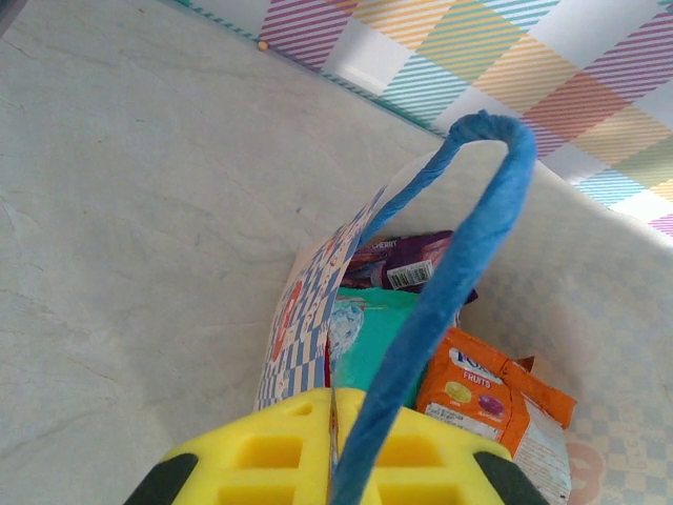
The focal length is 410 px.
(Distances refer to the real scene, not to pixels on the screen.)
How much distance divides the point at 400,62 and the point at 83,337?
0.46 meters

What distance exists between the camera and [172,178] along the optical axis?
406 mm

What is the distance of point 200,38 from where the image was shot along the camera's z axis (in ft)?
1.54

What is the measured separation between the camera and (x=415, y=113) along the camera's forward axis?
582 mm

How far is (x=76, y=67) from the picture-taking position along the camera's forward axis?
39.9 cm

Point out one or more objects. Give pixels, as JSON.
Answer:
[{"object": "blue cord handle", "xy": [463, 254]}]

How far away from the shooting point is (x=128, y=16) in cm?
44.0

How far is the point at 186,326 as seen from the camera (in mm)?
369

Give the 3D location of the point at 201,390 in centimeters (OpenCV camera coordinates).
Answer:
(-11.2, 11.9, 35.8)

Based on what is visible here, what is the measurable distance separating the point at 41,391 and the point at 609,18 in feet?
2.06

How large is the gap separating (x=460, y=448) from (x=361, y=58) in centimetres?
53.4

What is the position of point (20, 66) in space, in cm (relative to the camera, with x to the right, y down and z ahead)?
(-28.6, -17.3, 37.7)

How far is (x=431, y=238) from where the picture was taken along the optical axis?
1.056 ft

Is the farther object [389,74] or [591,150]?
[591,150]

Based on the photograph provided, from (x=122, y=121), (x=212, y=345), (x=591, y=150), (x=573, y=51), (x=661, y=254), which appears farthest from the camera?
(x=591, y=150)

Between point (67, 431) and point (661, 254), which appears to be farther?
point (67, 431)

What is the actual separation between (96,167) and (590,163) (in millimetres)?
648

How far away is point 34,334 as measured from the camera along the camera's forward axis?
32.0 cm
